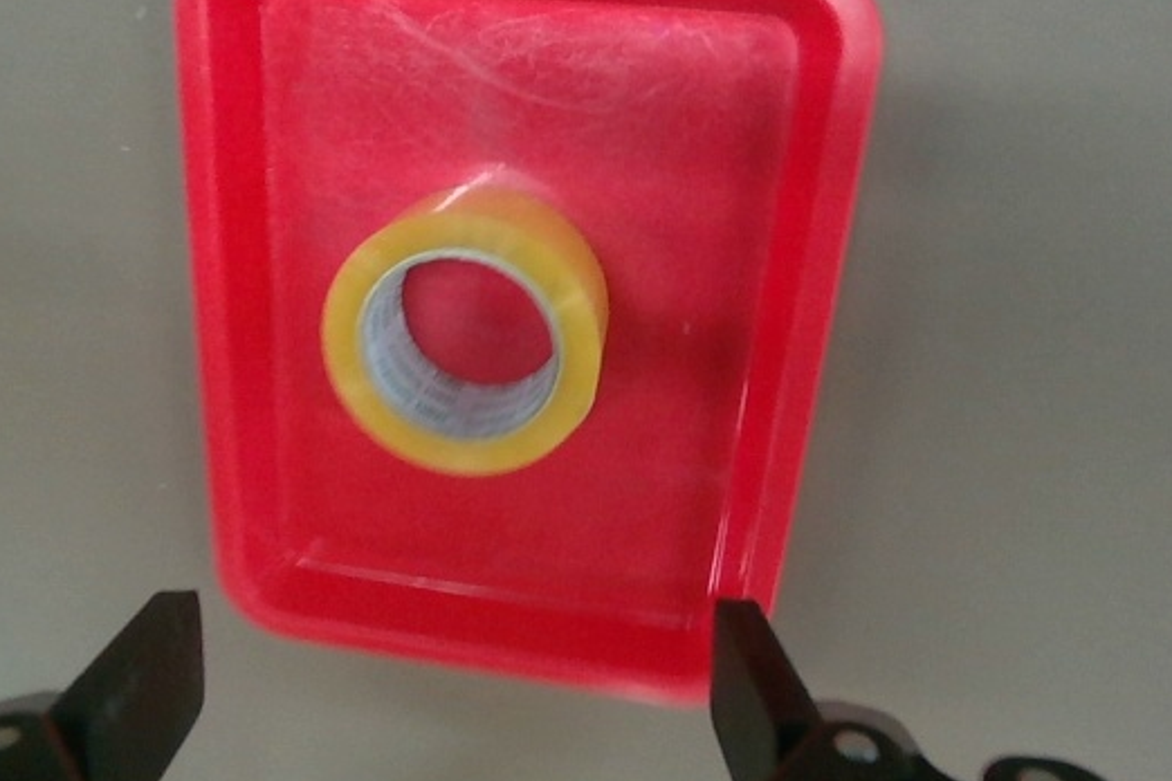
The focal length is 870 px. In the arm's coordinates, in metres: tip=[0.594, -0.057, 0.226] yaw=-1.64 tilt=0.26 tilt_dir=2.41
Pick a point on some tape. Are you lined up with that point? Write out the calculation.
Tape: pixel (450, 423)
Where the gripper would land: (563, 313)
Offset right in the picture: about -0.049 m
Offset up in the picture: about -0.056 m
Picture right, in the arm's axes = (cos(yaw), sin(yaw)) = (cos(-1.64), sin(-1.64)) = (-0.069, -0.998)
Picture up, in the arm's axes = (-sin(yaw), cos(yaw)) = (0.998, -0.069)
Move = offset right * picture right + offset up * picture up = -0.049 * (-0.069, -0.998) + (-0.056) * (0.998, -0.069) = (-0.053, 0.053) m
Target = tip + move = (0.594, -0.057) + (-0.053, 0.053) = (0.541, -0.004) m
Distance to move = sqrt((-0.053)^2 + 0.053^2) = 0.075 m
Lined up (within 0.02 m)? 0.075 >= 0.02, so no
